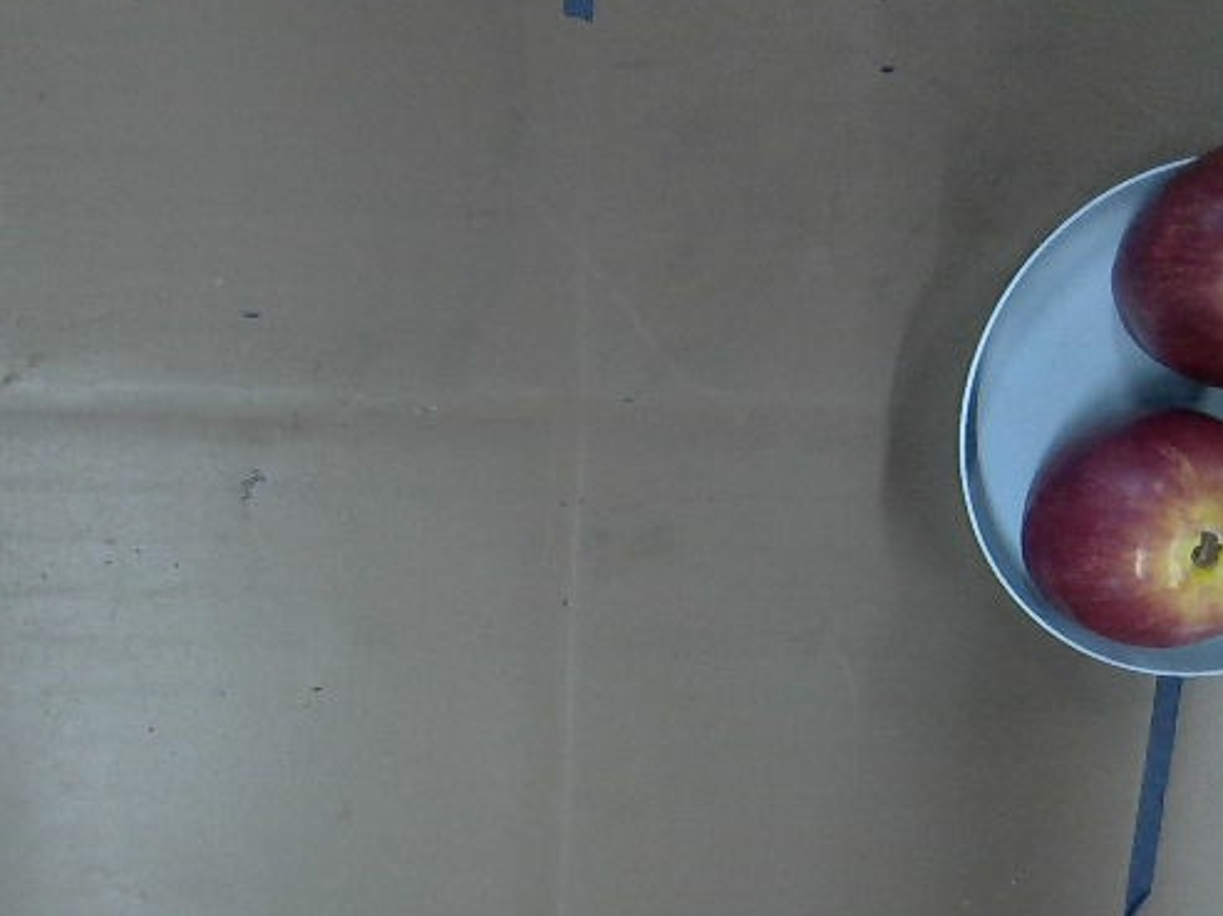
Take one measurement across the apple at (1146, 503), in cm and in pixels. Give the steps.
True size ≈ 7.6 cm
Endpoints: (1146, 415), (1146, 646)
Size in pixels = 646 - 415 = 231 px
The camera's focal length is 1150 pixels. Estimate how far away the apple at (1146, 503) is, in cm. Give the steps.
Distance = focal length * true size / size in pixels = 1150 * 7.6 / 231 = 37.8 cm
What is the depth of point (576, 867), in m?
0.46
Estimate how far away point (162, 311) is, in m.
0.41
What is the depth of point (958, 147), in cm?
40.5
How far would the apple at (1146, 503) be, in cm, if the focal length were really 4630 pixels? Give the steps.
Distance = focal length * true size / size in pixels = 4630 * 7.6 / 231 = 152.3 cm
